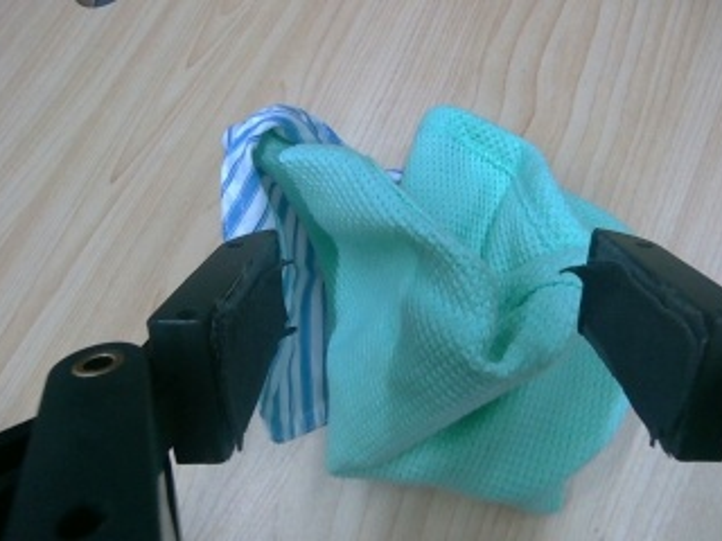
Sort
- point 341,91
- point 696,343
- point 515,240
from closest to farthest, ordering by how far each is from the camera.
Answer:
1. point 696,343
2. point 515,240
3. point 341,91

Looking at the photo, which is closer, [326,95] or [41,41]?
[326,95]

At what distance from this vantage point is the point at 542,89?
0.212m

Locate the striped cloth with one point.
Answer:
(249, 197)

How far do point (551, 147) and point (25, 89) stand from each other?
0.303 m

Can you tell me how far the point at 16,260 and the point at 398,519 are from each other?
0.229 meters

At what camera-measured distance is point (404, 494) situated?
0.569 ft

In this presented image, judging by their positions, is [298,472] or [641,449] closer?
[641,449]

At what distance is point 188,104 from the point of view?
0.871ft

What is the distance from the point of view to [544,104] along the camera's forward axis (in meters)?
0.209

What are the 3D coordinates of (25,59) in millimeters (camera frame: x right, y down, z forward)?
(-205, -130, 314)

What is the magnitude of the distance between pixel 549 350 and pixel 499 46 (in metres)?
0.173

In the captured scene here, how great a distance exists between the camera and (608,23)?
21.4cm

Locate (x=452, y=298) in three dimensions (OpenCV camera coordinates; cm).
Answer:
(2.2, 0.7, 11.4)

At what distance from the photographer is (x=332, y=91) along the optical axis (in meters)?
0.242

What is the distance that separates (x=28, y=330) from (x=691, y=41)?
332 millimetres

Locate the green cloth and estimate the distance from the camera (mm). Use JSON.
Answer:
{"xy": [452, 339], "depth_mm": 113}

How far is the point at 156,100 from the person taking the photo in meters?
0.273

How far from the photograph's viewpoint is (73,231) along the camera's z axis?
0.847ft
